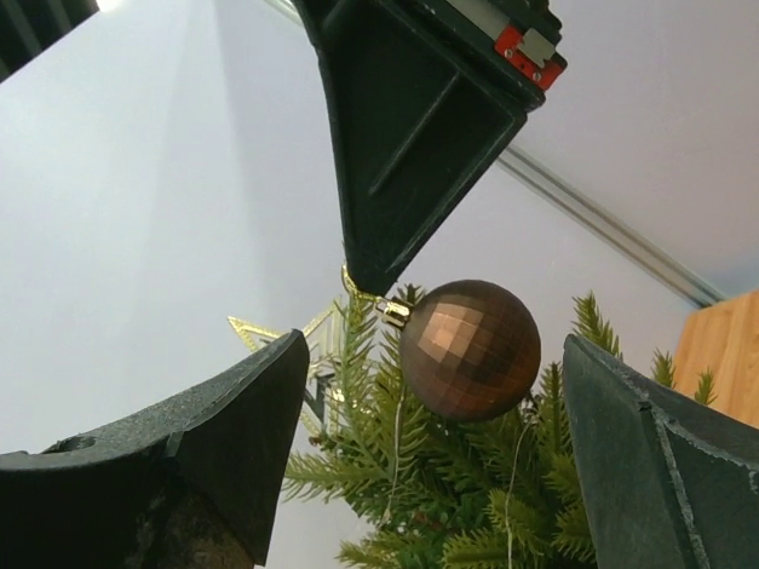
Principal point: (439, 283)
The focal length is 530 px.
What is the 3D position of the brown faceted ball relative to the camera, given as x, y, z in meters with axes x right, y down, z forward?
(0.010, 0.016, 0.164)
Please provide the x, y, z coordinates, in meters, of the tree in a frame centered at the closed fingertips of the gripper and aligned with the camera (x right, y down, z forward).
(0.011, 0.063, 0.054)
